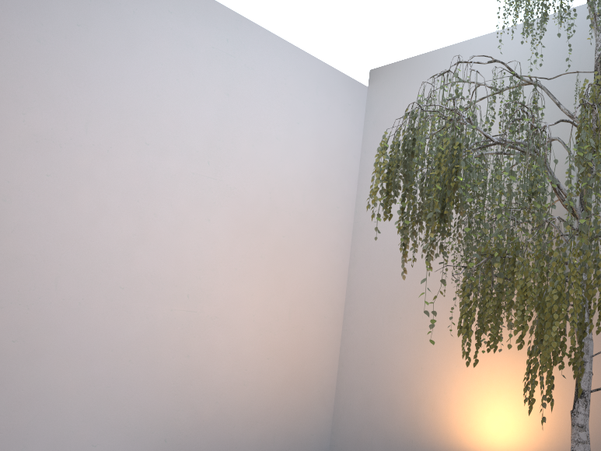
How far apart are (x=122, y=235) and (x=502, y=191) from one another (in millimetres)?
2387

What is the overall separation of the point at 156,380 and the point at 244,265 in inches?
36.4

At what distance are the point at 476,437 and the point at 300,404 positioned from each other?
1.40 metres

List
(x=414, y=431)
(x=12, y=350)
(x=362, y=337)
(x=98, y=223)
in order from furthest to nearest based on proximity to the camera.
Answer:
(x=362, y=337) → (x=414, y=431) → (x=98, y=223) → (x=12, y=350)

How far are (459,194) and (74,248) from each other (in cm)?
218

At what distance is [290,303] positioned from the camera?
4.99 meters

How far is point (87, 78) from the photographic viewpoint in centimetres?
424

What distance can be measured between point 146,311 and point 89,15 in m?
1.72

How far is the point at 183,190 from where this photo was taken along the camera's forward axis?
14.9 ft

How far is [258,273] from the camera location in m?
4.84

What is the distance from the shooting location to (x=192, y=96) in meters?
4.65

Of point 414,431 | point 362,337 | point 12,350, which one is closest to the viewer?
point 12,350

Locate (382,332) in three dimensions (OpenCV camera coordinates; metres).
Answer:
(0.61, 0.80, 4.95)

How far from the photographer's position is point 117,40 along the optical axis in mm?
4374

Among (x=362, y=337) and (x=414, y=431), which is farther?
(x=362, y=337)

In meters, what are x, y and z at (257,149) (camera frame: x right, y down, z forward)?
(-0.29, -0.53, 4.94)

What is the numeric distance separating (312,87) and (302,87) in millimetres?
110

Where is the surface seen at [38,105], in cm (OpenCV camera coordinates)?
(-133, -63, 406)

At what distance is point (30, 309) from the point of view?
3922mm

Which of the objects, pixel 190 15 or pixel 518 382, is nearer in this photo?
pixel 518 382

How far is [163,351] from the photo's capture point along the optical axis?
4345 mm

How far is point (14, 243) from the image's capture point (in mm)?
3911

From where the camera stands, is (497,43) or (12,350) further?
(497,43)
